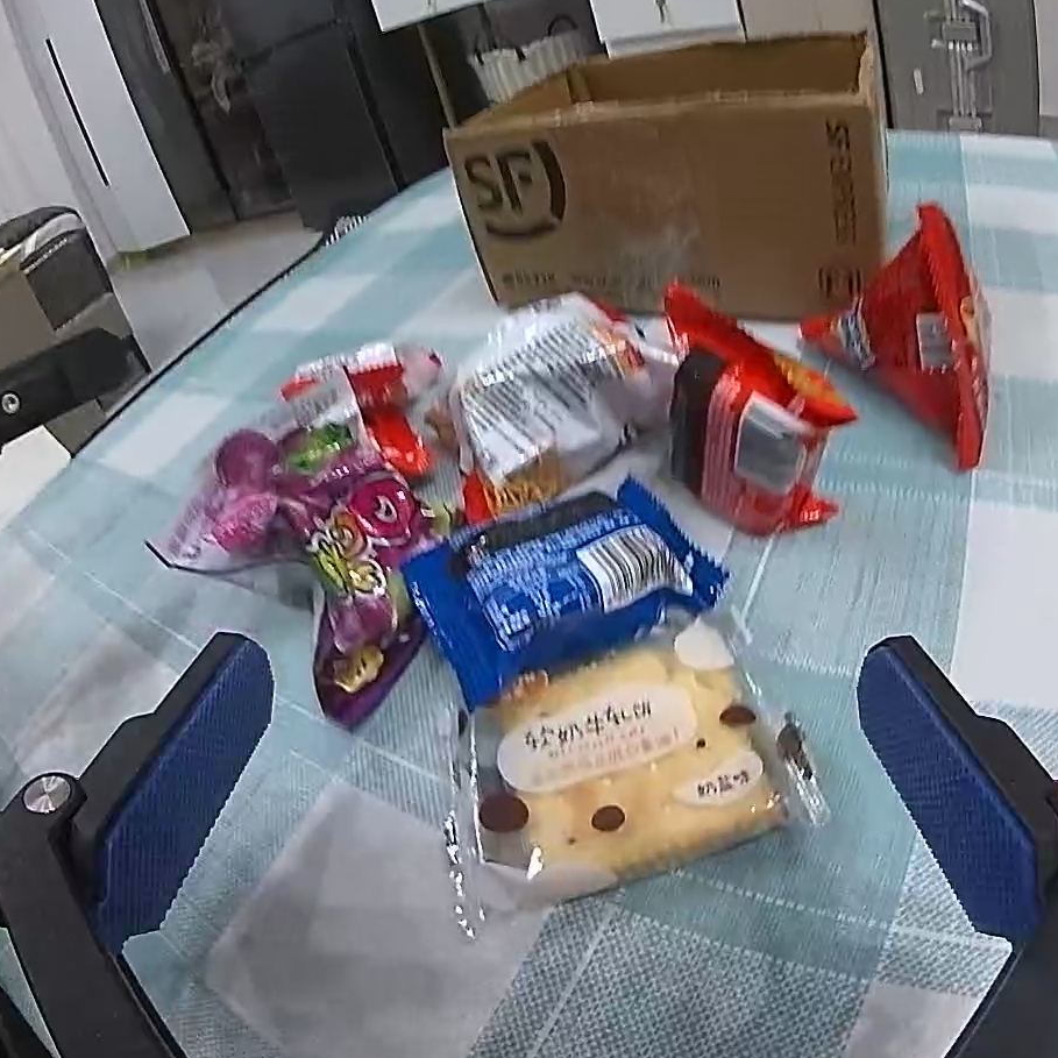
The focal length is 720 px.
Question: To slide the box at (729, 172) away from the centre of the photo, which side of it should I push, right or left? Return JSON.
Answer: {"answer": "left"}

Question: Would a gripper entering from the left border of the photo reach the box at (729, 172) sooner than one entering from the right border? Return JSON.
Answer: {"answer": "no"}

Question: To drag the red chip bag at (910, 329) toward the middle of the image, which side of it do you hold, left or right? Return JSON.
Answer: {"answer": "left"}

